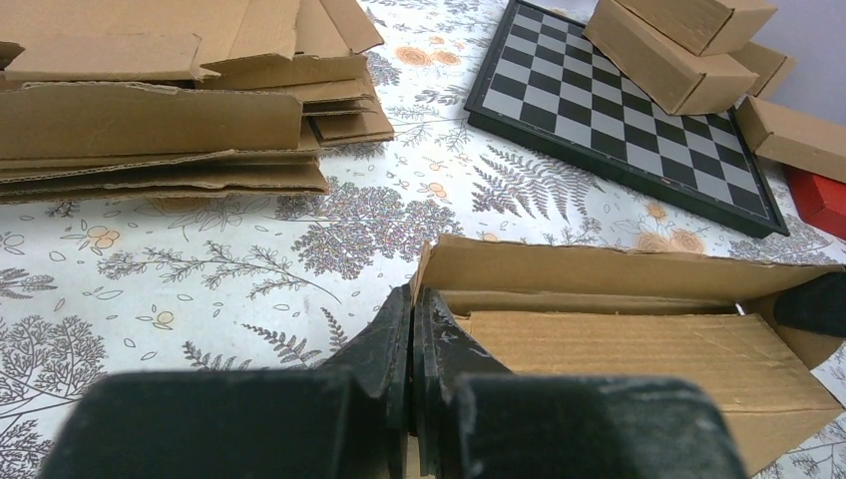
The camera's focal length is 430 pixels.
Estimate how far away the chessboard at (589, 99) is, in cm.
45.8
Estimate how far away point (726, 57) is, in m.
0.486
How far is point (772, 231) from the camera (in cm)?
38.6
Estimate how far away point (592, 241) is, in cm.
34.4
